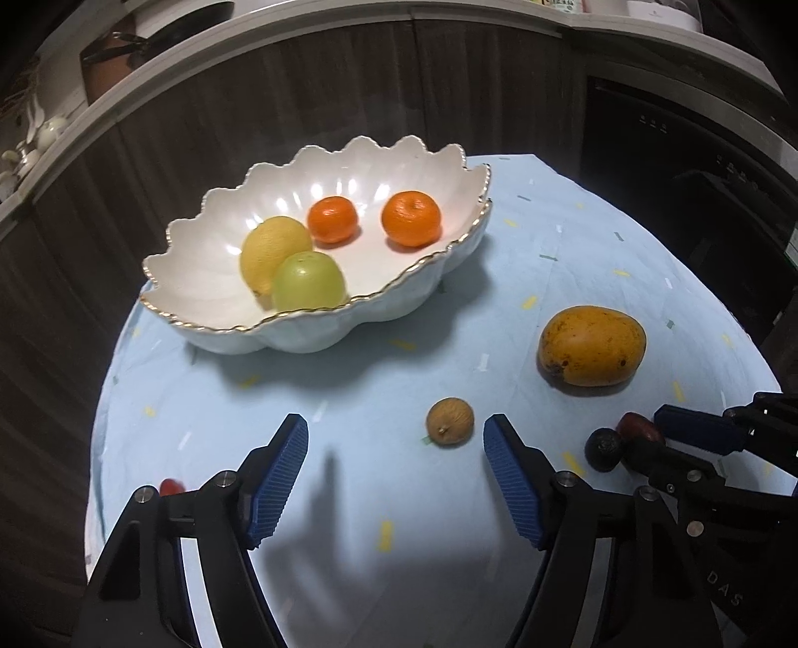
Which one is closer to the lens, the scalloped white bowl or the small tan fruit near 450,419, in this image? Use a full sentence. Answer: In this photo, of the scalloped white bowl and the small tan fruit near 450,419, the one closer to the camera is the small tan fruit.
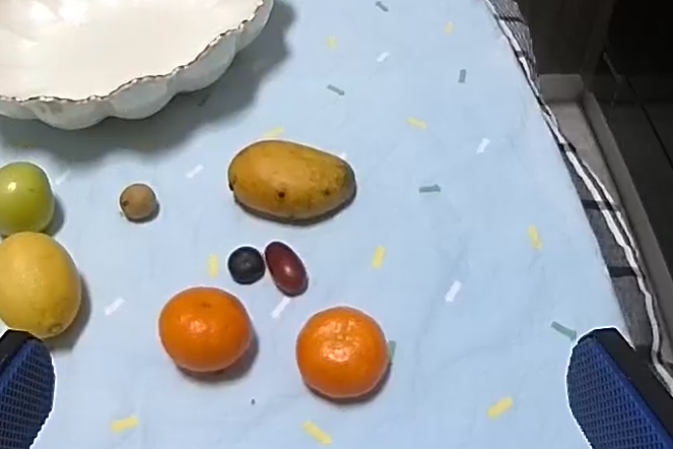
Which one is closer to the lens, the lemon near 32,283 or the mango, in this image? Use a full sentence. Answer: In this photo, of the lemon near 32,283 and the mango, the one closer to the camera is the lemon.
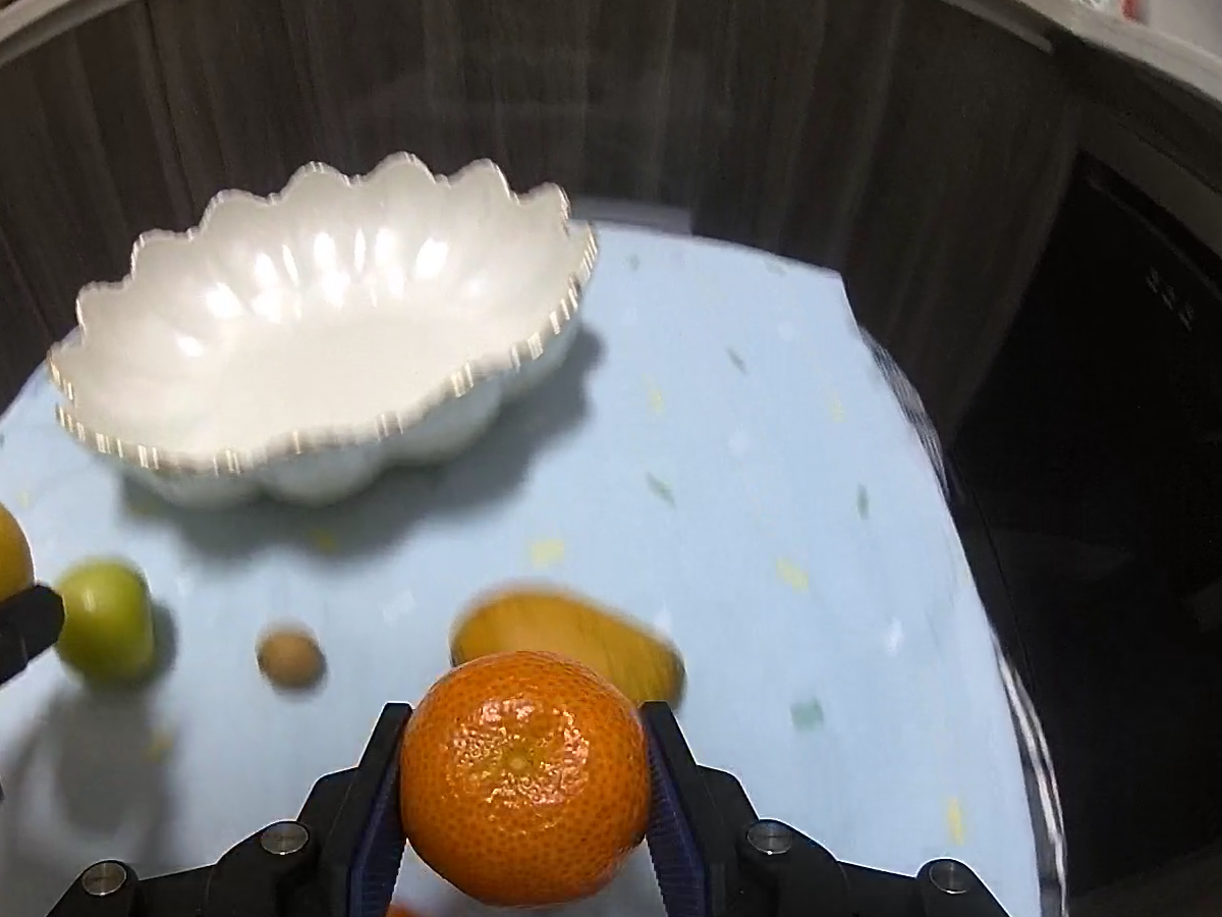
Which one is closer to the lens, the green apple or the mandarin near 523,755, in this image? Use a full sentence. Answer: In this photo, of the green apple and the mandarin near 523,755, the one closer to the camera is the mandarin.
